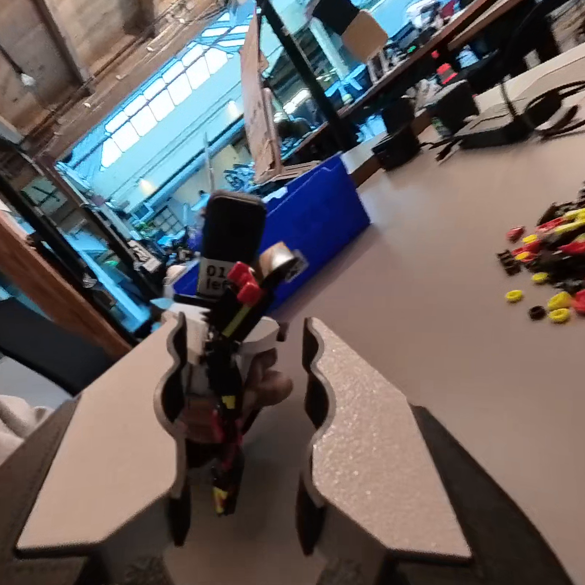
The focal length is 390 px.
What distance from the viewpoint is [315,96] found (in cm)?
171.9

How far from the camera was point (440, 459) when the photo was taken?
77 mm

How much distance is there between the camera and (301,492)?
0.686ft

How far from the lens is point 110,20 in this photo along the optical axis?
209.73 inches

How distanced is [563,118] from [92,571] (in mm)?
516

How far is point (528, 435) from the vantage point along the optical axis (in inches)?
6.74

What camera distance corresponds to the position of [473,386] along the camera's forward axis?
213 millimetres

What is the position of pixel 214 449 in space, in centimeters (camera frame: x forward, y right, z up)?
(26.2, -5.6, -11.4)

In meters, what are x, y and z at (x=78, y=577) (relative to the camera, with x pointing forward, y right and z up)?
(0.049, -0.032, -0.042)

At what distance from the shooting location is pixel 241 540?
0.211 metres

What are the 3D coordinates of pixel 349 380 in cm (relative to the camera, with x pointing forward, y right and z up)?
(9.9, 1.4, -2.3)

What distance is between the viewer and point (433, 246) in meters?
0.397

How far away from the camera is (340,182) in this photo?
56.1cm
